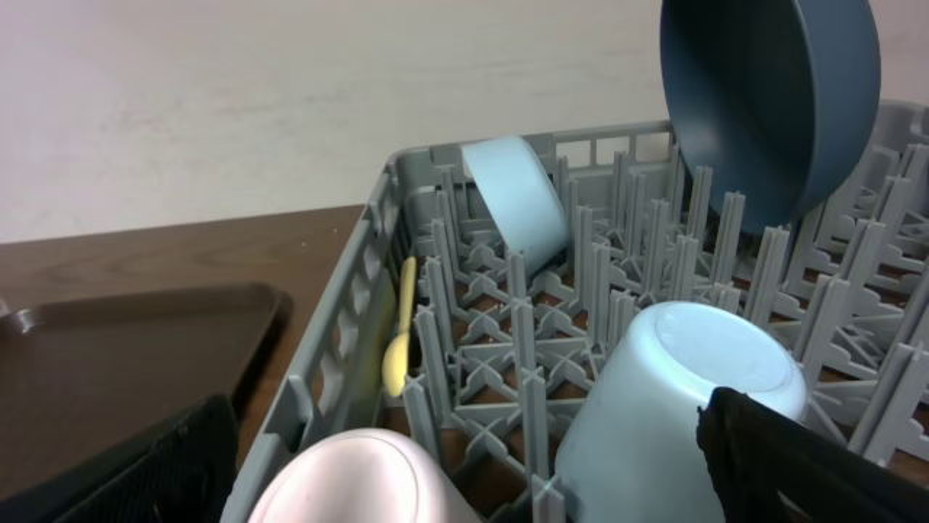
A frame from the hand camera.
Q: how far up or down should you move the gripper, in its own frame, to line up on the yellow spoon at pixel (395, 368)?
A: It's 12.2 cm down in the gripper's frame.
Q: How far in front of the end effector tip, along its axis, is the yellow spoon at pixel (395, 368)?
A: 18.0 cm more.
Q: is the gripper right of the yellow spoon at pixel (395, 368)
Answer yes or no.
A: yes
